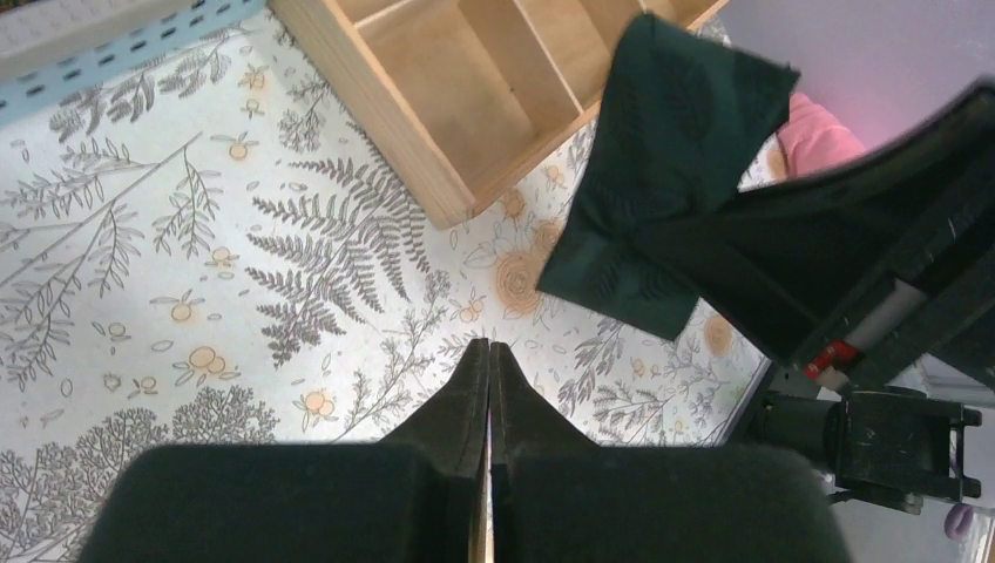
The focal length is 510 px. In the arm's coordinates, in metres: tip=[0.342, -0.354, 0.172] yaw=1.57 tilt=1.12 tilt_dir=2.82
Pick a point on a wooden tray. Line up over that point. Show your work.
Wooden tray: pixel (465, 76)
Spot straight below the gripper: (341, 357)
Offset right in the image: about 0.070 m
Offset up in the image: about 0.188 m
Image right, in the arm's axes = (cos(yaw), sin(yaw)) = (cos(1.57), sin(1.57)) = (0.001, 1.000)
Image up, in the arm's axes = (-sin(yaw), cos(yaw)) = (-1.000, 0.001)
Move = offset right * image right + offset up * image up = 0.070 * (0.001, 1.000) + 0.188 * (-1.000, 0.001) = (-0.188, 0.070) m
Goal = tip + move = (0.342, -0.354) + (-0.188, 0.070) = (0.154, -0.284) m
Length of the move = sqrt((-0.188)^2 + 0.070^2) = 0.201 m
Lined up before moving (within 0.02 m)? 0.201 >= 0.02, so no
